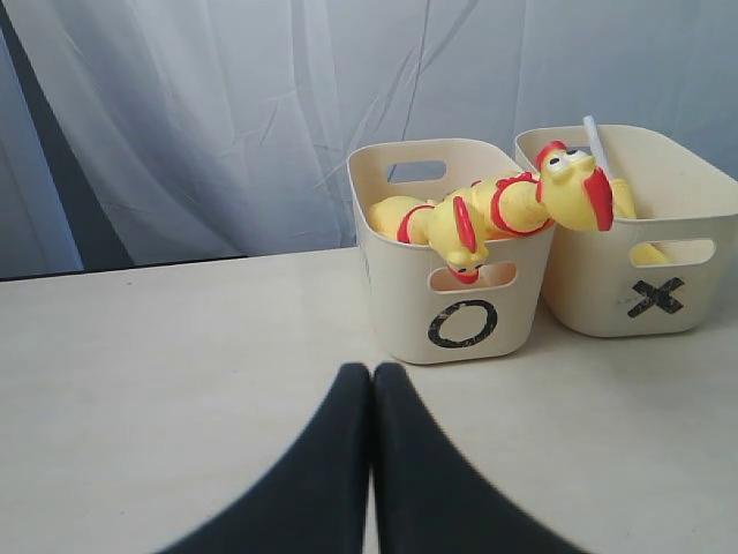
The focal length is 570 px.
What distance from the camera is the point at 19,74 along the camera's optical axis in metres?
0.855

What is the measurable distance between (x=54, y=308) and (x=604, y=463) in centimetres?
58.8

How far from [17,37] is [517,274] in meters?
0.755

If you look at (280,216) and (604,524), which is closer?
(604,524)

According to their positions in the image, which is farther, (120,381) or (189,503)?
(120,381)

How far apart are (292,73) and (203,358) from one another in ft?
1.343

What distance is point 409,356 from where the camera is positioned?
0.547 meters

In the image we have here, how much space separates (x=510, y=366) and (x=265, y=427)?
238 mm

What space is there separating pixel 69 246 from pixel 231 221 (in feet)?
1.128

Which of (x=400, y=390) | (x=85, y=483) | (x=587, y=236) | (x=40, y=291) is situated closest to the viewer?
(x=400, y=390)

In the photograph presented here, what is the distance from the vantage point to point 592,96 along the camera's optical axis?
0.832 meters

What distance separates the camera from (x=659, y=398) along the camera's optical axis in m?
0.515

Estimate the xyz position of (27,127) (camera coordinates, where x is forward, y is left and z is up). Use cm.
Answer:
(92.2, 54.7, 19.8)

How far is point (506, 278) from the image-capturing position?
509 millimetres

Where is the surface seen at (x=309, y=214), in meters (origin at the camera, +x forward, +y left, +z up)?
(0.902, 0.092, 0.059)

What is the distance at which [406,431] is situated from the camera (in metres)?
0.087

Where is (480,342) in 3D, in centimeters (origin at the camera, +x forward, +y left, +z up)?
(54.1, -10.8, -8.7)

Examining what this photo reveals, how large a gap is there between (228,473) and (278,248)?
526 millimetres

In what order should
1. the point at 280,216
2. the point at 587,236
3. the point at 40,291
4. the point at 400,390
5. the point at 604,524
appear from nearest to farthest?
the point at 400,390
the point at 604,524
the point at 587,236
the point at 40,291
the point at 280,216

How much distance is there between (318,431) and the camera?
8.7 centimetres

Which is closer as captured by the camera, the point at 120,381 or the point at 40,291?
the point at 120,381

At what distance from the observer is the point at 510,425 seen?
1.610ft

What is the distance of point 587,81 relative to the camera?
819 mm
